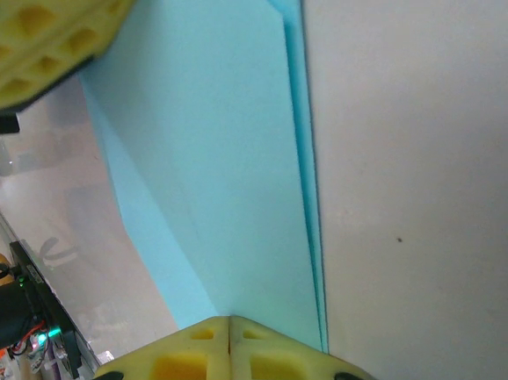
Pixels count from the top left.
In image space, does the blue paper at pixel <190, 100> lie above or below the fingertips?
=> Above.
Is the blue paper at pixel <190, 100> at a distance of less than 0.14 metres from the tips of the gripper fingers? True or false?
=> True.
